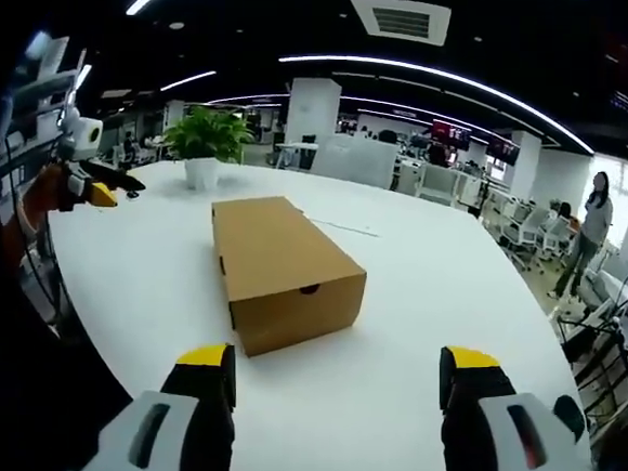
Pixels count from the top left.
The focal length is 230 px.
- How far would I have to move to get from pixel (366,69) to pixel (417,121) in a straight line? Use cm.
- 195.0 cm
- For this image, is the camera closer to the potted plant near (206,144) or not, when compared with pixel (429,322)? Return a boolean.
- false
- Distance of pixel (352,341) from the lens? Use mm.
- 273 mm
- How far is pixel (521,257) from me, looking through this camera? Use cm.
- 229.5 cm
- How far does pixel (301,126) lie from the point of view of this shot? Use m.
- 4.852 m
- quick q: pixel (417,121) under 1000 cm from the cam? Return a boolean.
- true
